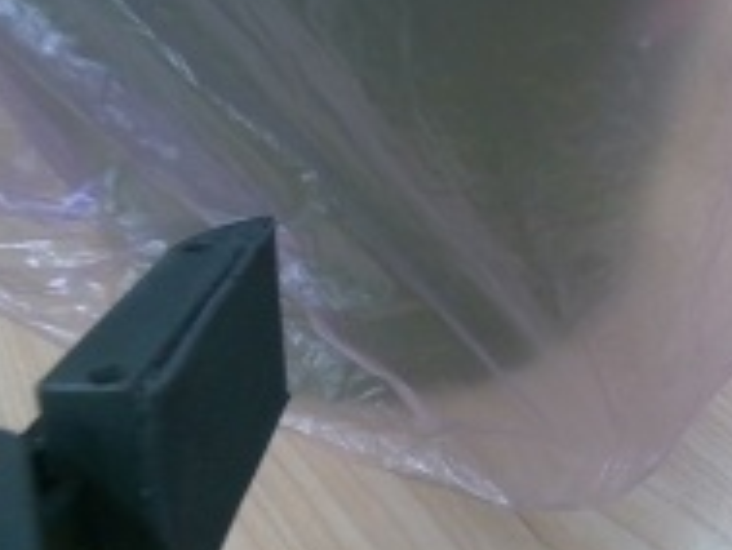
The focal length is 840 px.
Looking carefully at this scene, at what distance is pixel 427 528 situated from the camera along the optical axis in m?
0.200

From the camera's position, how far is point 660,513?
0.195m

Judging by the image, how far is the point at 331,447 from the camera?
0.217 m

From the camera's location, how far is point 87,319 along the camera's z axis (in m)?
0.254

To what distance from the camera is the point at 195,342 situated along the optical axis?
7.6cm

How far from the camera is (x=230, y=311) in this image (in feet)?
0.279

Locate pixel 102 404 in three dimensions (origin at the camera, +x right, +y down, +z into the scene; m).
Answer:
(-0.019, 0.010, 0.068)

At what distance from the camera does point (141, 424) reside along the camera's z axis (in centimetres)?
6.8

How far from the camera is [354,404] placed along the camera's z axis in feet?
0.705

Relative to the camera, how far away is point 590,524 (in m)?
0.195

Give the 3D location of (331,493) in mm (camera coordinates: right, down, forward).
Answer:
(-7, 52, 209)
